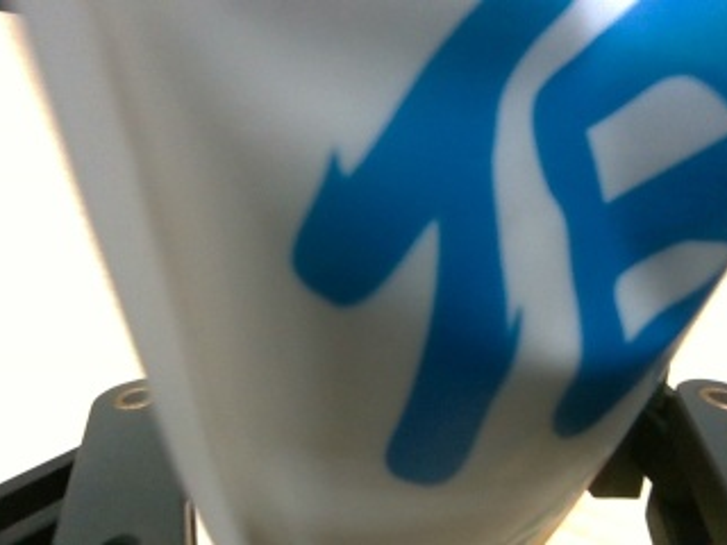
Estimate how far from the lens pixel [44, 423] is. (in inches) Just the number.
5.6
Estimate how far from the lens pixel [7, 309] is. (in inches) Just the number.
7.0
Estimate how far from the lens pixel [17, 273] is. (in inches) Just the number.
7.6
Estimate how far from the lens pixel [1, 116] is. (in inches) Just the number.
11.8
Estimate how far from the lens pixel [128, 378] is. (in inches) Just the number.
6.1
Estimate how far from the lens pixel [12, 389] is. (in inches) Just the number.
6.0
